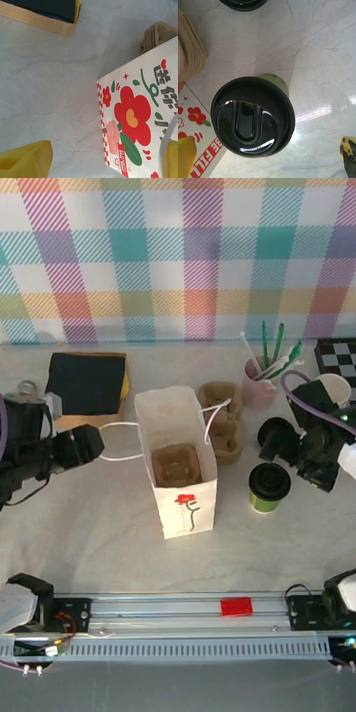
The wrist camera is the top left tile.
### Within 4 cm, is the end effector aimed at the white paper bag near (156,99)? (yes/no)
no

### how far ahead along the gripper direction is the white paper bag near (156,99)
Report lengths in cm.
around 11.1 cm

